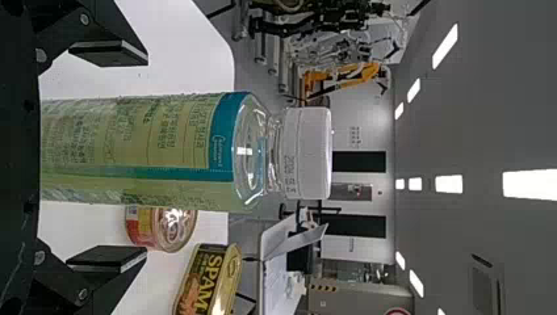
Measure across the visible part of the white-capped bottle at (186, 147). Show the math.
Actual size ≈ 4.9 cm
Edges: (186, 96), (186, 209)
Size in pixels = 209 − 96 = 113 px
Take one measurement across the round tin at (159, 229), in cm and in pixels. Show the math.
Actual size ≈ 6.8 cm
Edges: (124, 228), (194, 231)
Size in pixels = √((194 − 124)² + (231 − 228)²) = 70 px
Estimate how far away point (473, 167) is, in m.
3.951
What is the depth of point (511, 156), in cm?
311.4
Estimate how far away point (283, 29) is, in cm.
255.8
